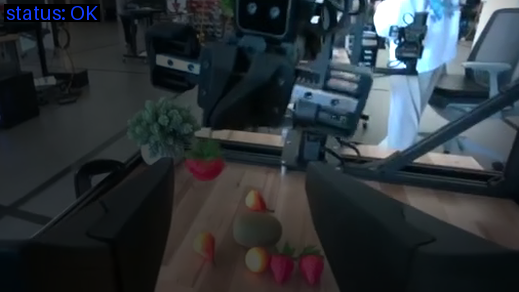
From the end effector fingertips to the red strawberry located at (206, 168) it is 11cm.
